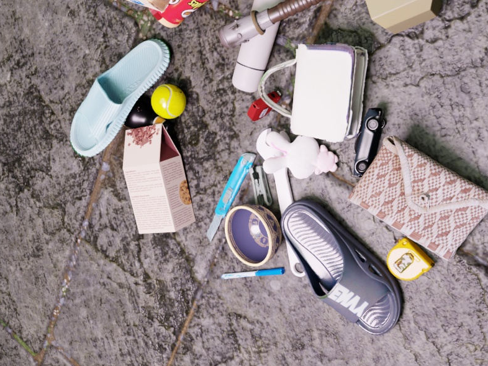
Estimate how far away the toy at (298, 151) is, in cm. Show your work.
Endpoints: (257, 148), (337, 165)
Real span: about 13.9 cm
Span in the image = sqrt((337 - 257)^2 + (165 - 148)^2) = 82 px
Focal length: about 570 px
Distance = focal length * real span / span in the image = 570 * 13.9 / 82 = 96.6 cm
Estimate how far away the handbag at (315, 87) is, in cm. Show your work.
Endpoints: (258, 88), (364, 88)
Real span: about 17.3 cm
Span in the image = 364 - 258 = 106 px
Distance = focal length * real span / span in the image = 570 * 17.3 / 106 = 93.0 cm
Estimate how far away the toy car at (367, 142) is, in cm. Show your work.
Endpoints: (378, 107), (357, 176)
Real span: about 11.4 cm
Span in the image = sqrt((378 - 357)^2 + (176 - 107)^2) = 72 px
Distance = focal length * real span / span in the image = 570 * 11.4 / 72 = 90.2 cm
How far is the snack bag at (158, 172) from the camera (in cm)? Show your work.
Endpoints: (143, 127), (168, 232)
Real span: about 21.6 cm
Span in the image = sqrt((168 - 143)^2 + (232 - 127)^2) = 108 px
Distance = focal length * real span / span in the image = 570 * 21.6 / 108 = 114.0 cm
